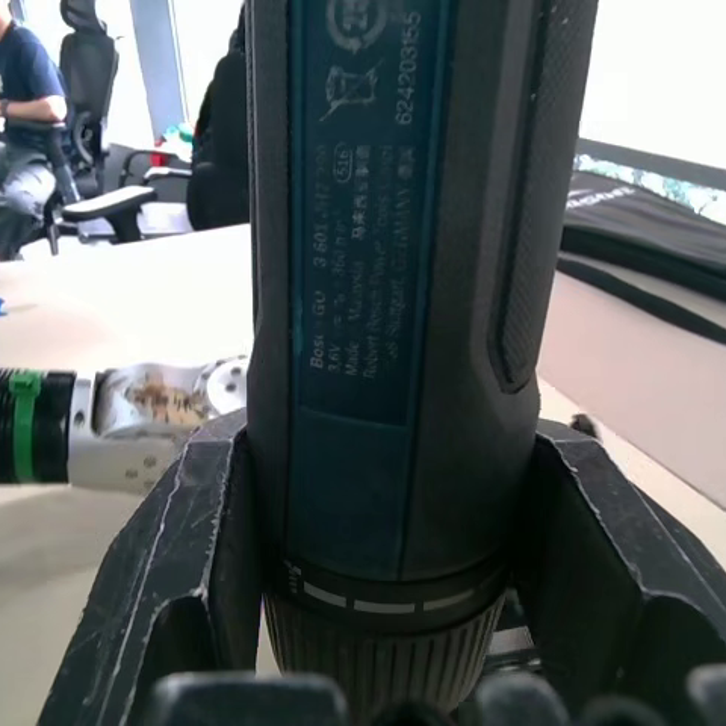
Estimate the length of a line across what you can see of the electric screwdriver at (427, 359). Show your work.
True size: about 3.2 cm
Edge pixels: (253, 359), (536, 359)
Size in pixels = 536 - 253 = 283 px
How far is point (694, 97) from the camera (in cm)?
86.0
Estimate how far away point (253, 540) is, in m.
0.078
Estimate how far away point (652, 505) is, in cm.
6.5
